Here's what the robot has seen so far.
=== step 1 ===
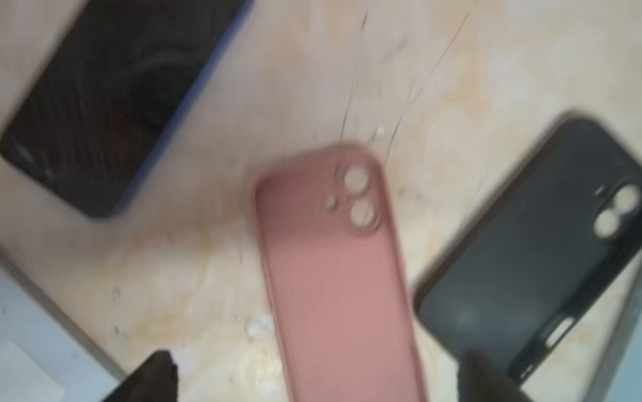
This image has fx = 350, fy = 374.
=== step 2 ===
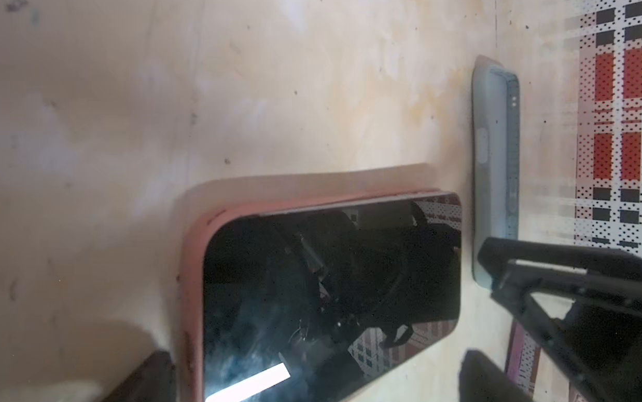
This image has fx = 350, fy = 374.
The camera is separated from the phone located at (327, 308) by 12.9 centimetres.
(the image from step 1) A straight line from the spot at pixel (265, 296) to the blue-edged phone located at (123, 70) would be 13.5 centimetres long.
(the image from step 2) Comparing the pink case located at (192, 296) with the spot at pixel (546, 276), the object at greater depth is the spot at pixel (546, 276).
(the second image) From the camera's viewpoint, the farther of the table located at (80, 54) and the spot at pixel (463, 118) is the spot at pixel (463, 118).
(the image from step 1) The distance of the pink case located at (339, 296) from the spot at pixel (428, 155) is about 9.0 centimetres.
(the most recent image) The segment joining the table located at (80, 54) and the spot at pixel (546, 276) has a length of 18.9 centimetres.
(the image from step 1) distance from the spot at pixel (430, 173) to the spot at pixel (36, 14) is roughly 23.1 centimetres
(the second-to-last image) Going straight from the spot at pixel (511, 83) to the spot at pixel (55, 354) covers 28.4 centimetres.
